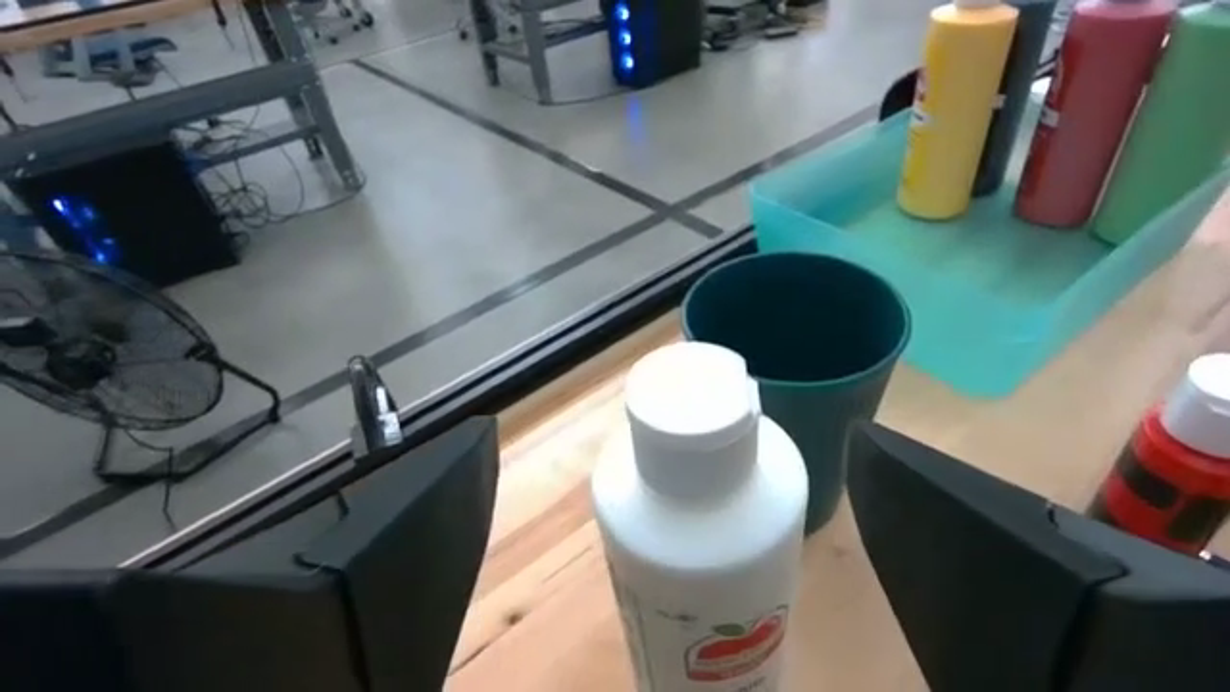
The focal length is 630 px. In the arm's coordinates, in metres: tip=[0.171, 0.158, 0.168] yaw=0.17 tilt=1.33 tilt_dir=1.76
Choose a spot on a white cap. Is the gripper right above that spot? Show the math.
White cap: pixel (694, 414)
Spot straight below the gripper: (681, 572)
Error right in the image: about 0.004 m
Error up in the image: about 0.011 m
Image right, in the arm's axes = (cos(yaw), sin(yaw)) = (cos(0.17), sin(0.17)) = (0.986, 0.169)
Image up, in the arm's axes = (-sin(yaw), cos(yaw)) = (-0.169, 0.986)
Move = error right * image right + error up * image up = 0.004 * (0.986, 0.169) + 0.011 * (-0.169, 0.986) = (0.002, 0.012) m
New position = tip + move = (0.171, 0.158) + (0.002, 0.012) = (0.173, 0.170) m
Length of the move = sqrt(0.002^2 + 0.012^2) = 0.012 m
Lined up (within 0.02 m)? 0.012 < 0.02, so yes
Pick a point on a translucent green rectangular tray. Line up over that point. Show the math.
Translucent green rectangular tray: pixel (1000, 306)
Spot straight below the gripper: (681, 572)
Error right in the image: about 0.156 m
Error up in the image: about 0.163 m
Image right, in the arm's axes = (cos(yaw), sin(yaw)) = (cos(0.17), sin(0.17)) = (0.986, 0.169)
Image up, in the arm's axes = (-sin(yaw), cos(yaw)) = (-0.169, 0.986)
Move = error right * image right + error up * image up = 0.156 * (0.986, 0.169) + 0.163 * (-0.169, 0.986) = (0.126, 0.187) m
New position = tip + move = (0.171, 0.158) + (0.126, 0.187) = (0.297, 0.345) m
Length of the move = sqrt(0.126^2 + 0.187^2) = 0.225 m
Already lined up (within 0.02 m)? 0.225 >= 0.02, so no
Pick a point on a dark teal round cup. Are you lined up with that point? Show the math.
Dark teal round cup: pixel (798, 366)
Spot straight below the gripper: (681, 572)
Error right in the image: about 0.062 m
Error up in the image: about 0.147 m
Image right, in the arm's axes = (cos(yaw), sin(yaw)) = (cos(0.17), sin(0.17)) = (0.986, 0.169)
Image up, in the arm's axes = (-sin(yaw), cos(yaw)) = (-0.169, 0.986)
Move = error right * image right + error up * image up = 0.062 * (0.986, 0.169) + 0.147 * (-0.169, 0.986) = (0.036, 0.155) m
New position = tip + move = (0.171, 0.158) + (0.036, 0.155) = (0.207, 0.313) m
Length of the move = sqrt(0.036^2 + 0.155^2) = 0.159 m
Lined up (within 0.02 m)? 0.159 >= 0.02, so no
